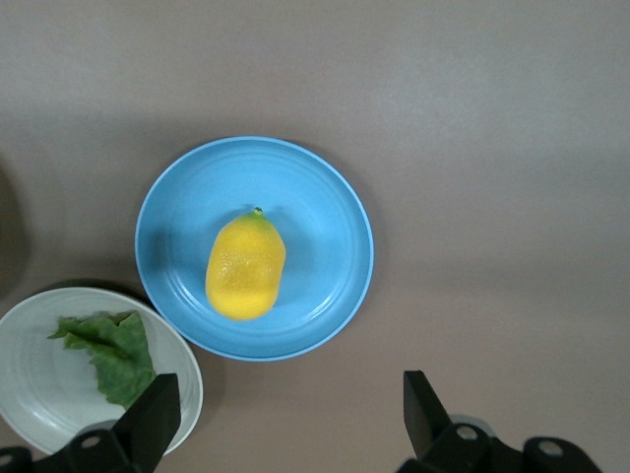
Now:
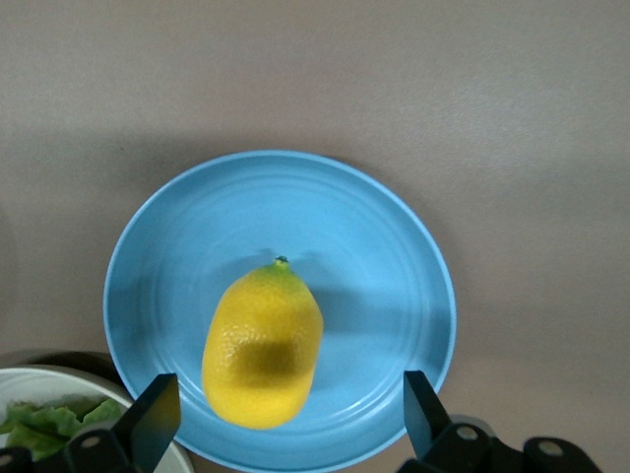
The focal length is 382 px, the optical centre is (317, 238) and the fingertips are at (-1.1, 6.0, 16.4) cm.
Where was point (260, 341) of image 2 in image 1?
[244, 259]
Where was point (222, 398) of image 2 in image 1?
[220, 295]
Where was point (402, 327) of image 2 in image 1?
[340, 257]
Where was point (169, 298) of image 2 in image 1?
[179, 238]
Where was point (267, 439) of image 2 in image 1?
[249, 339]
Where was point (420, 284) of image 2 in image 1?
[352, 228]
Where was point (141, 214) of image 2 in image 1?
[160, 180]
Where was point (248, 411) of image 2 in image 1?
[236, 303]
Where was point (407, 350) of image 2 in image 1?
[343, 274]
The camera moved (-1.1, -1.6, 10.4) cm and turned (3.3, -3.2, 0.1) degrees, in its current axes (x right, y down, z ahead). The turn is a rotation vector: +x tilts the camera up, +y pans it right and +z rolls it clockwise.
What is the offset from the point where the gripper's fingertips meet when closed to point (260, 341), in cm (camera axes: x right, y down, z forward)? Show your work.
Match in image 1: (244, 259)
Lens distortion: small
Corrected for the turn = (244, 259) rotated by (-3.3, 3.2, -0.1) degrees = (266, 281)
Shift in y = 281 - 341 = -60 px
Pixels from centre = 281 - 238 = 43 px
Depth = (focal length * move down - pixels from centre * move ahead) / shift = (382 * (-1.6) - 43 * 10.4) / (-60) = (-611.2 - 447.2) / (-60) = -1058.4 / (-60) = 17.6 cm
Right of the camera = (x - centre x) * depth / focal length = (260 - 317) * 17.6 / 382 = -2.6 cm
Down from the camera = (y - centre y) * depth / focal length = (341 - 238) * 17.6 / 382 = 4.7 cm
From the fingertips = (right, down, depth) - fingertips = (-2.6, 4.7, 17.6) - (-1.1, 6.0, 16.4) = (-1.5, -1.3, 1.2) cm
If I closed now, would that point be between the fingertips? maybe
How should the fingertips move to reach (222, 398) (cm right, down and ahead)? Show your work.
Match in image 1: (220, 295)
Lens distortion: small
Corrected for the turn = (220, 295) rotated by (-3.3, 3.2, -0.1) degrees = (242, 317)
Shift in y = 317 - 398 = -81 px
Pixels from centre = 317 - 238 = 79 px
Depth = (focal length * move down - pixels from centre * move ahead) / shift = (382 * (-1.6) - 79 * 10.4) / (-81) = (-611.2 - 821.6) / (-81) = -1432.8 / (-81) = 17.7 cm
Right of the camera = (x - centre x) * depth / focal length = (222 - 317) * 17.7 / 382 = -4.4 cm
Down from the camera = (y - centre y) * depth / focal length = (398 - 238) * 17.7 / 382 = 7.4 cm
From the fingertips = (right, down, depth) - fingertips = (-4.4, 7.4, 17.7) - (-1.1, 6.0, 16.4) = (-3.3, 1.4, 1.3) cm
If I closed now, would that point be between the fingertips? maybe
